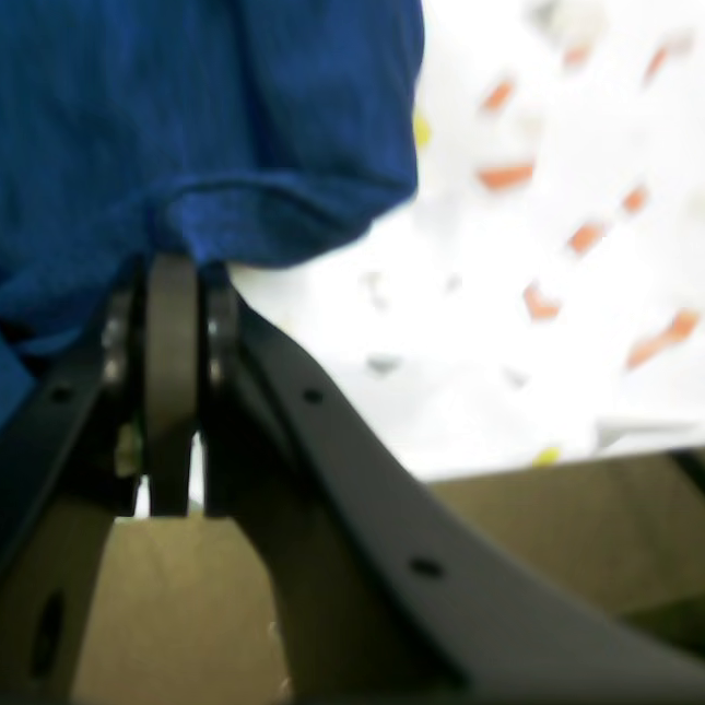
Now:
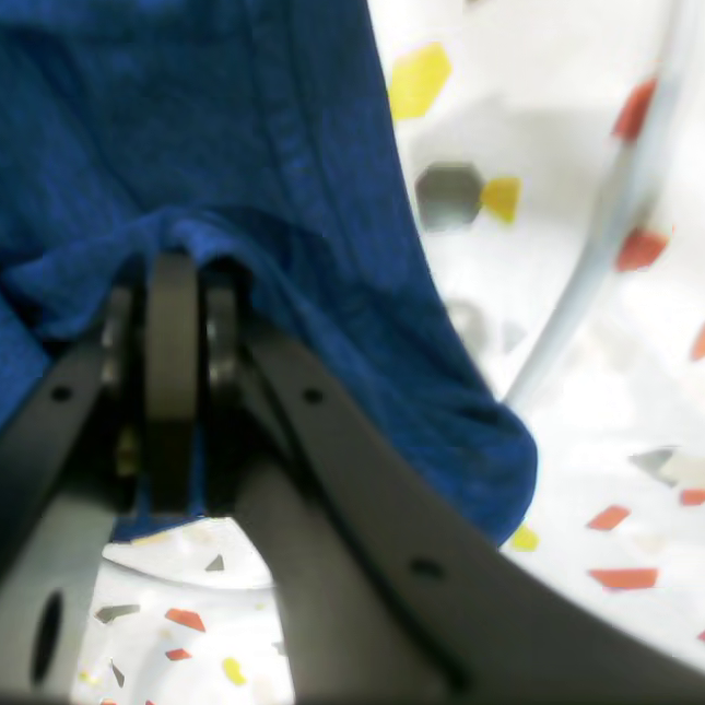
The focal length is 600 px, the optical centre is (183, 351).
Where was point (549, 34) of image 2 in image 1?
out of view
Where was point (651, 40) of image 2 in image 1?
out of view
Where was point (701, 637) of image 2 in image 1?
[568, 250]
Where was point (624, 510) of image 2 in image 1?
[510, 93]
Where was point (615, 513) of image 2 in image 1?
[502, 97]
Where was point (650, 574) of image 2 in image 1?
[529, 175]
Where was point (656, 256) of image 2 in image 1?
out of view
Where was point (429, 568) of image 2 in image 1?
on the gripper
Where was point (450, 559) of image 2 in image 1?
on the gripper
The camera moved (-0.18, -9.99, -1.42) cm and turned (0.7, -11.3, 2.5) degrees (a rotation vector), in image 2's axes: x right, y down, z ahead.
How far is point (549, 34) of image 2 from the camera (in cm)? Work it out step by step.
In image 1: out of view, so can't triangulate
Depth ≈ 10.4 cm
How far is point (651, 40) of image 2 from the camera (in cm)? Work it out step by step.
In image 1: out of view, so can't triangulate
Depth ≈ 10.1 cm
